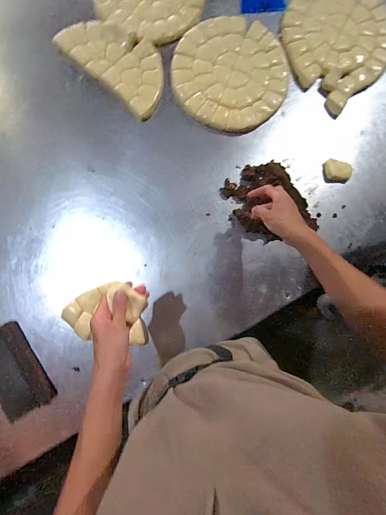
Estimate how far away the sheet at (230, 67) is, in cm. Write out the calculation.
Endpoints: (170, 74), (289, 74)
Real span ≈ 31.8 cm
Span in pixels = 289 - 170 = 119 px
Focal length ≈ 260 px
Depth = focal length · real span / span in pixels = 260 · 31.8 / 119 = 69.5 cm
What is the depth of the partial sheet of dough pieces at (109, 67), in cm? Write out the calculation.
Endpoints: (63, 29), (155, 110)
Real span ≈ 32.0 cm
Span in pixels = √((155 - 63)² + (110 - 29)²) = 123 px
Depth = focal length · real span / span in pixels = 260 · 32.0 / 123 = 67.6 cm
